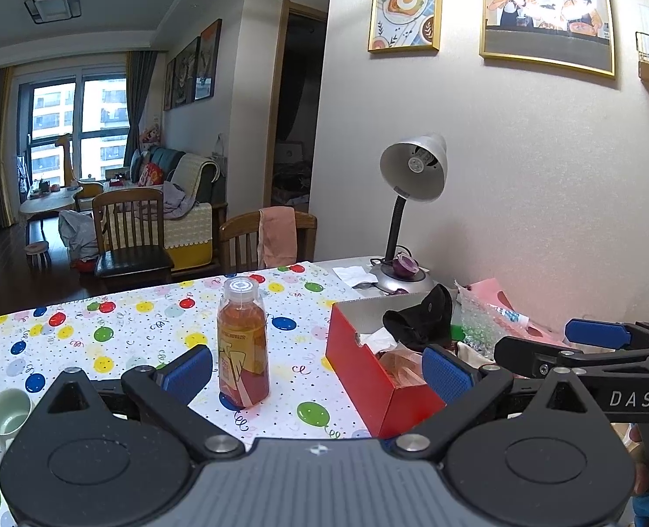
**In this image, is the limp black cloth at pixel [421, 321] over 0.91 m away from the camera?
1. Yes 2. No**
2

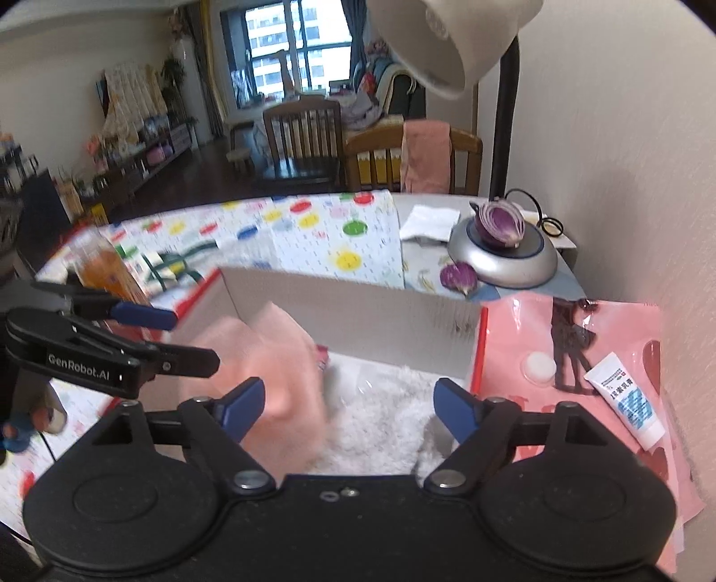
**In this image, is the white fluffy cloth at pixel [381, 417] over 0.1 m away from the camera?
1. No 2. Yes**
2

